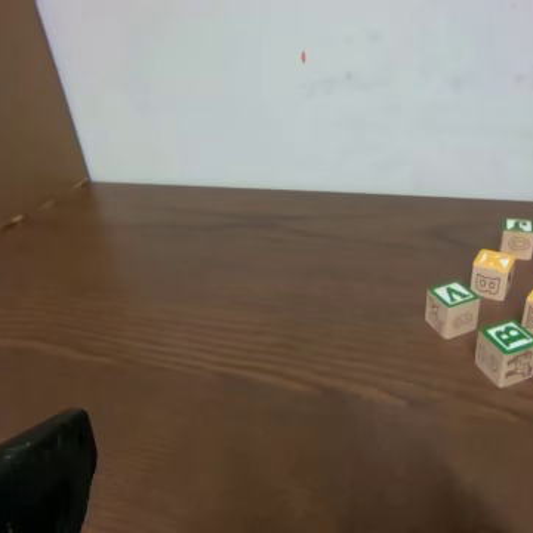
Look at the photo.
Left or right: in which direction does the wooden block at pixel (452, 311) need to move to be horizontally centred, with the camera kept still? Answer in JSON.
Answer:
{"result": "left"}
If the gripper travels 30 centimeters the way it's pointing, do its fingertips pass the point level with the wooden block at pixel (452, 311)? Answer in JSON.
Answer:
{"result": true}
